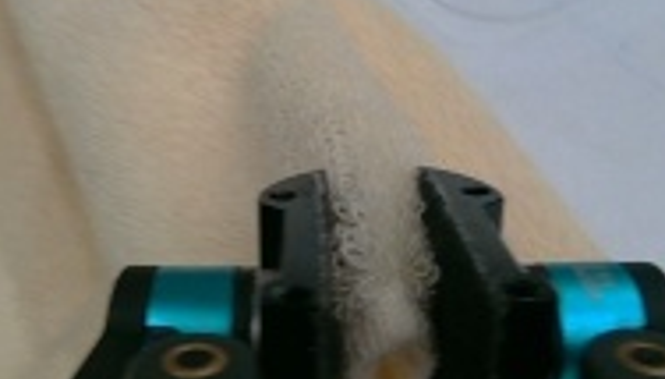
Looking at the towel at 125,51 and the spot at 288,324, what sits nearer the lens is the spot at 288,324.
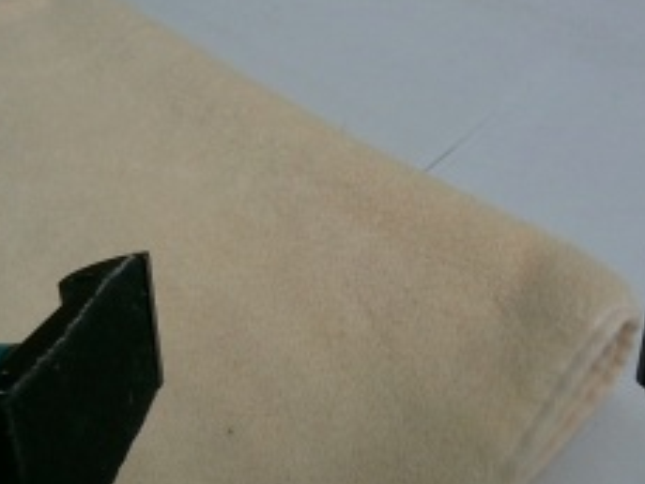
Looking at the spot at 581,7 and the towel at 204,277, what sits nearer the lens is the towel at 204,277.
